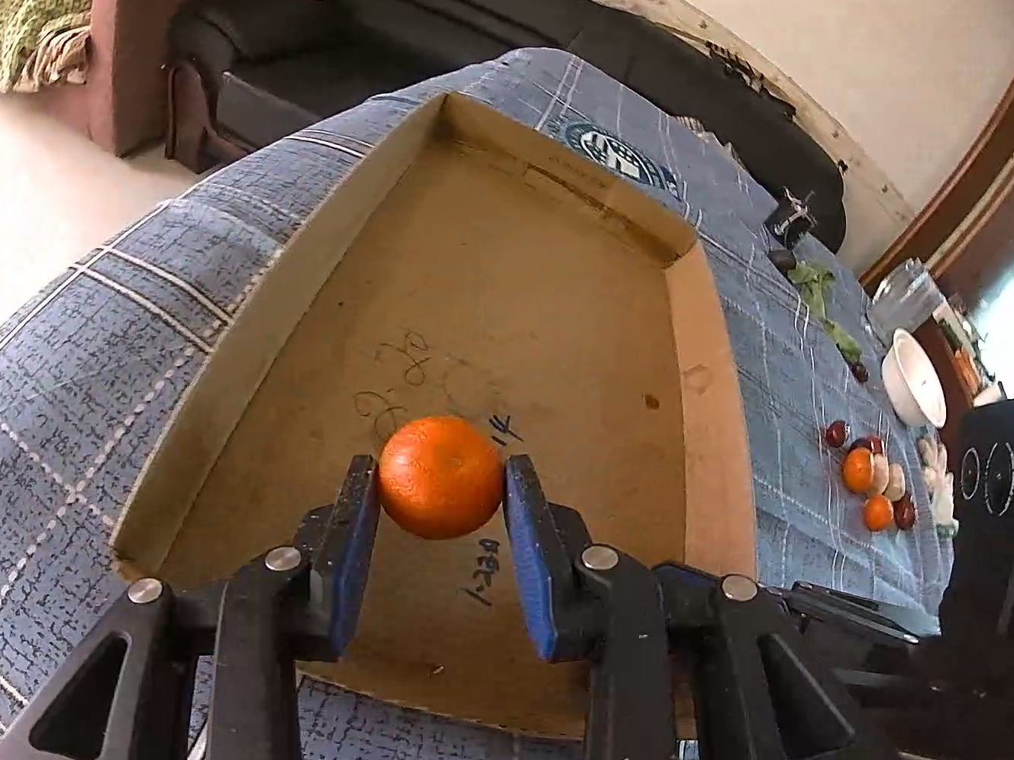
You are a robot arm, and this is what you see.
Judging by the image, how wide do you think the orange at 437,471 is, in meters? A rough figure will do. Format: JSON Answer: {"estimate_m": 0.03}
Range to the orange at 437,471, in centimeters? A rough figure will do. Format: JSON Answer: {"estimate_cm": 11}
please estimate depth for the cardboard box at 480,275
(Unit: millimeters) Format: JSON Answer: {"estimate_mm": 232}
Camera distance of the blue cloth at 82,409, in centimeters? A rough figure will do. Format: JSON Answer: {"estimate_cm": 12}
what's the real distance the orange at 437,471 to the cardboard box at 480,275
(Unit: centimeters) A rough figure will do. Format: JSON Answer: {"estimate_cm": 14}
